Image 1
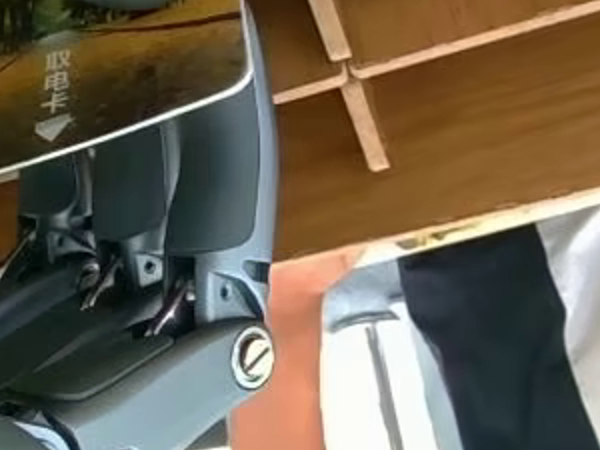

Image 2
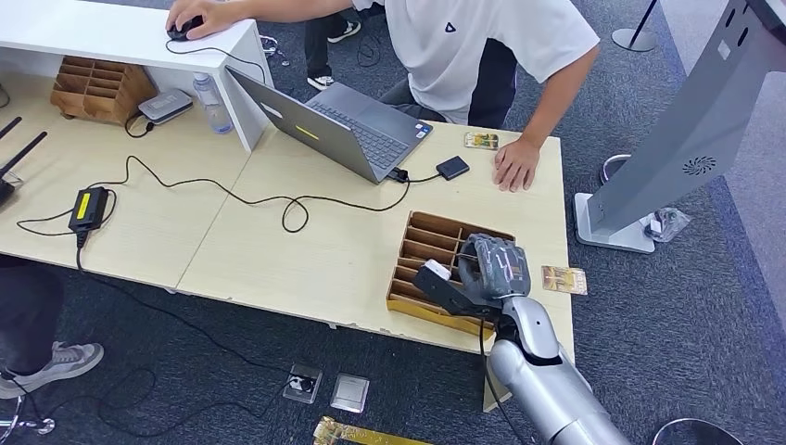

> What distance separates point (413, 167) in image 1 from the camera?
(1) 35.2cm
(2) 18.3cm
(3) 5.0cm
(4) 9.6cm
2
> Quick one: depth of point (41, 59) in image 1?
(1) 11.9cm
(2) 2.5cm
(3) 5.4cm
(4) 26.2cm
1
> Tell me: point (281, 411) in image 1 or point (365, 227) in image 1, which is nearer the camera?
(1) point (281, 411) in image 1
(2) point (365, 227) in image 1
2
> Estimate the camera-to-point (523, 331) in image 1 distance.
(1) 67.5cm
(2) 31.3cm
1
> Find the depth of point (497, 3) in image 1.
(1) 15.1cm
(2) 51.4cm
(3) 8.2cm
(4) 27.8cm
1
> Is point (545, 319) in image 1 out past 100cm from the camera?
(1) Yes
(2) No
2
